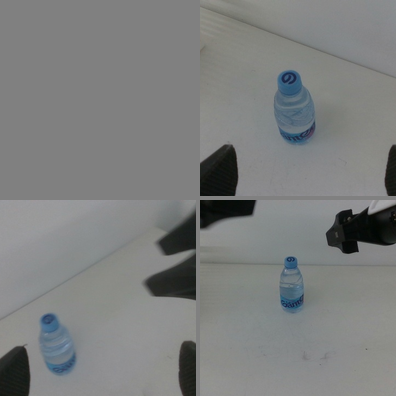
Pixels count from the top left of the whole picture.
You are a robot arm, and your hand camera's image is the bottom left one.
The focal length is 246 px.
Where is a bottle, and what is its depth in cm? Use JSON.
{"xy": [56, 346], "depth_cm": 43.2}
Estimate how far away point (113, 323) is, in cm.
61.6
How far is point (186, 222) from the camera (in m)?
0.265
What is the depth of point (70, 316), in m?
0.639
